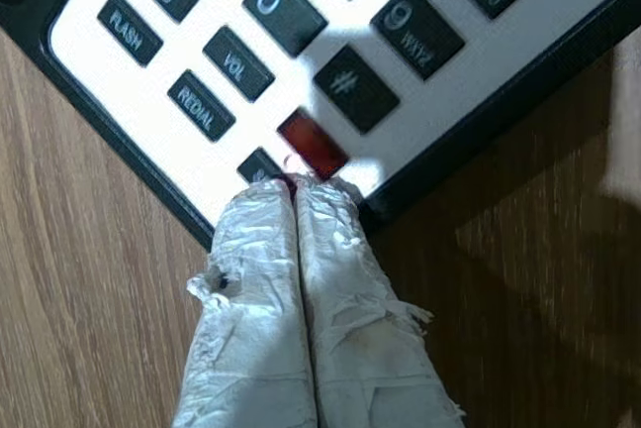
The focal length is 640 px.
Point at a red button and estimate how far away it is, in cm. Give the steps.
Position in the image: (312, 141)
Endpoints: (286, 118), (338, 172)
Apparent size = √((338 - 286)² + (172 - 118)²) = 75 px
Actual size ≈ 1.5 cm
Distance from the camera = focal length · actual size / apparent size = 640 · 1.5 / 75 = 12.8 cm
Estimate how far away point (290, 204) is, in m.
0.114
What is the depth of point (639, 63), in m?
0.140
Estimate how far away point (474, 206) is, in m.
0.158
